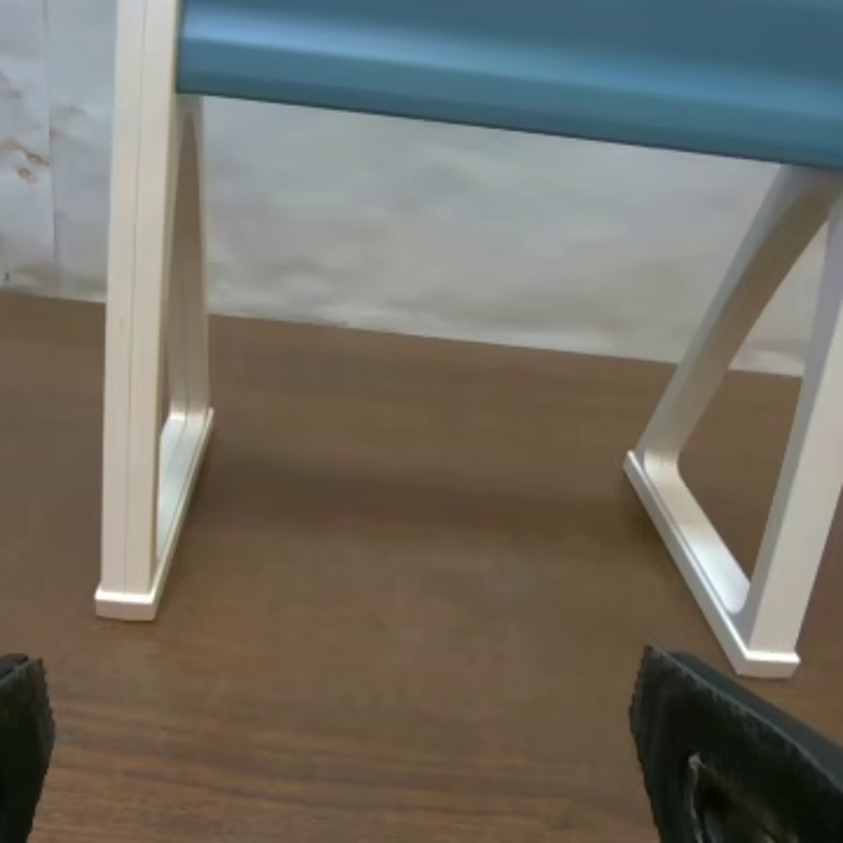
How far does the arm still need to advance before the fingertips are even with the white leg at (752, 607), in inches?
Approximately 7.5 inches.
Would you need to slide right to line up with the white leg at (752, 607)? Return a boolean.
True
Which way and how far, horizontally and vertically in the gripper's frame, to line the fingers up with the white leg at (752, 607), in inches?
Right 7.0 inches and down 6.2 inches.
